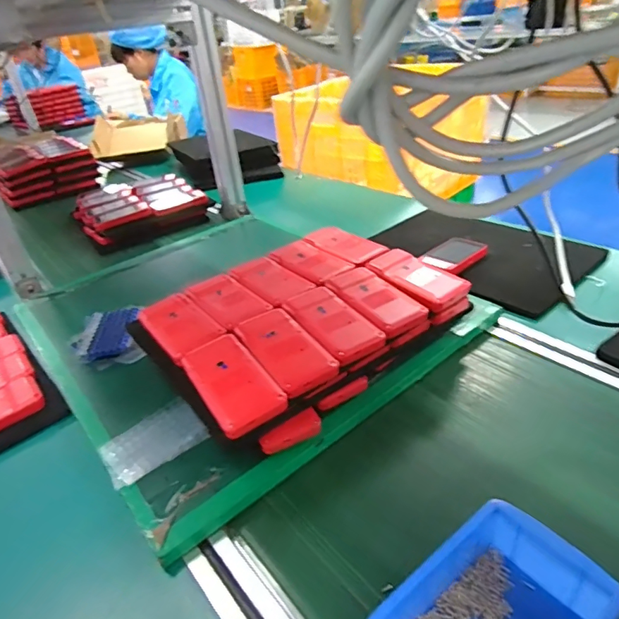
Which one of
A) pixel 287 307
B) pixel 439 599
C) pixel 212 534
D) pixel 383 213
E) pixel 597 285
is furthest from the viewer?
pixel 383 213

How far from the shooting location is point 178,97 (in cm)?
227.2

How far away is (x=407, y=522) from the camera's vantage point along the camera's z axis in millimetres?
433

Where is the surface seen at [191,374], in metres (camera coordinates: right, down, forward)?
(-0.117, 0.065, 0.469)

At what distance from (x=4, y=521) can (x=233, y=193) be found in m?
0.753

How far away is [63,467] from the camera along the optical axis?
0.579 m

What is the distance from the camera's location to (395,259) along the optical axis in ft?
2.006

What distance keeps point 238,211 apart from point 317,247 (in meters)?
0.475

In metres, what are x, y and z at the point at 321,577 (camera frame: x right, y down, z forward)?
(0.010, 0.226, 0.397)

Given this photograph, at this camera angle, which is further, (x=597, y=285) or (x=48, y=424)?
(x=597, y=285)

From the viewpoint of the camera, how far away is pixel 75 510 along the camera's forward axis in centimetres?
59.3

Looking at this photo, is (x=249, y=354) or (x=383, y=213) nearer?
(x=249, y=354)

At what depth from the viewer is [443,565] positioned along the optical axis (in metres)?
0.340

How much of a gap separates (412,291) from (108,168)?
1501mm

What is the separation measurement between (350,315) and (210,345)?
15.5cm

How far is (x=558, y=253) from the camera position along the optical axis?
0.724 metres

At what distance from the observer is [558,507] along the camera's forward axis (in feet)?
1.473

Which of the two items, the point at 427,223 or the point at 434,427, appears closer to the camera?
the point at 434,427

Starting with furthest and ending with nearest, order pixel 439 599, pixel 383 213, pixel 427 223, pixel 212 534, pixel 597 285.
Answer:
pixel 383 213 → pixel 427 223 → pixel 597 285 → pixel 212 534 → pixel 439 599

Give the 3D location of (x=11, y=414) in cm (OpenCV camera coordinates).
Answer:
(-36.0, 12.6, 56.9)

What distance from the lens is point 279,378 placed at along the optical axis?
0.443 metres

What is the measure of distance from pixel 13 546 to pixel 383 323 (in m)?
0.517

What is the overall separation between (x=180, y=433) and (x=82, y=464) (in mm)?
172
